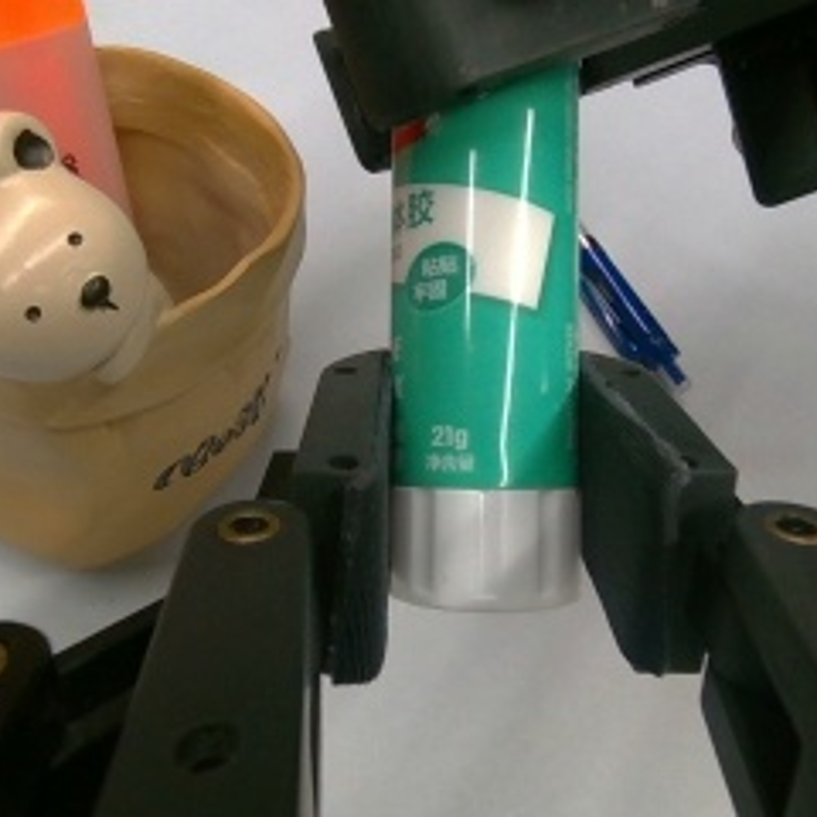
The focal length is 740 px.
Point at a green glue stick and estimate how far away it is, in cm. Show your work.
Position in the image: (485, 250)
Edges: (393, 337), (577, 337)
Apparent span = 577 - 393 = 184 px
Physical span ~ 2.3 cm
Depth = focal length * physical span / apparent span = 740 * 2.3 / 184 = 9.2 cm
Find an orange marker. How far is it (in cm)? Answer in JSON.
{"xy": [15, 42], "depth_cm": 12.0}
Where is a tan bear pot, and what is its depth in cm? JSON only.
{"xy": [79, 464], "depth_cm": 12.8}
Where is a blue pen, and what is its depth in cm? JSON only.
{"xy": [638, 335], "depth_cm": 24.1}
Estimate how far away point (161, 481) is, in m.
0.15
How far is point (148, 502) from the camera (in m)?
0.15
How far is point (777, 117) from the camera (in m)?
0.14
